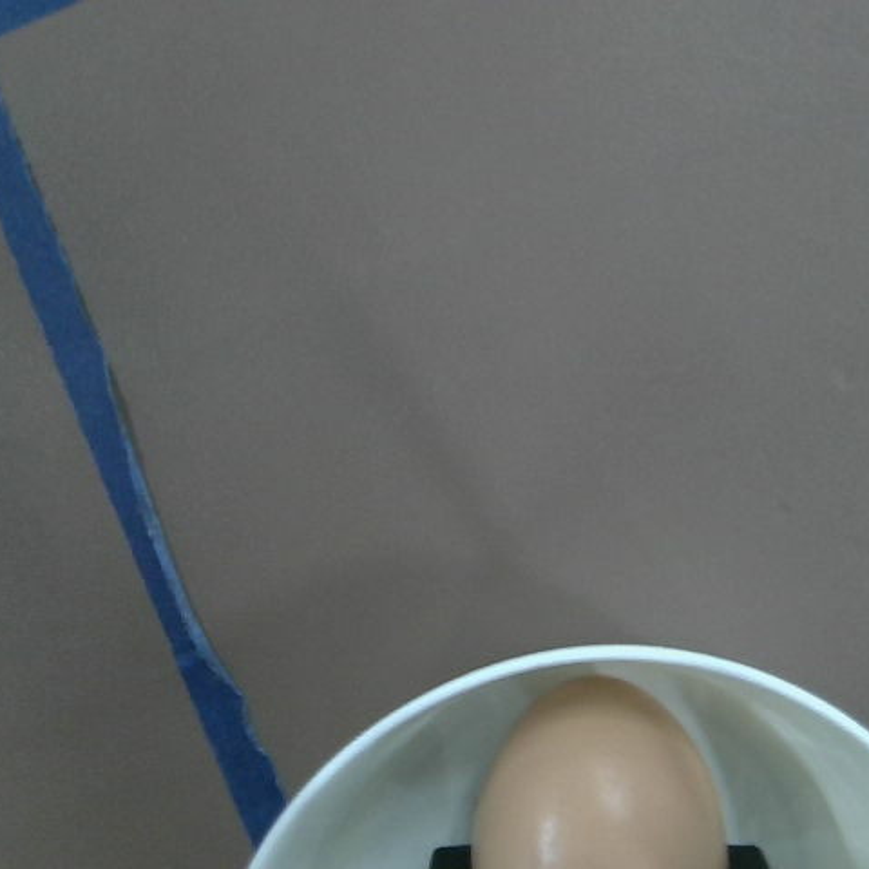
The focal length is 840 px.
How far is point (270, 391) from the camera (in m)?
0.172
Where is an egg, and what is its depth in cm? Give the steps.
Position in the image: (600, 783)
Edges: (489, 773), (708, 773)
Span in the image = 708 - 489 = 219 px
Actual span ~ 4.0 cm
Depth = focal length * actual span / span in the image = 840 * 4.0 / 219 = 15.3 cm
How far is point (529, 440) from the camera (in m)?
0.173
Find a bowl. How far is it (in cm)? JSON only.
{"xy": [813, 788], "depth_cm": 15.5}
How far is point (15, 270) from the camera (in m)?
0.172
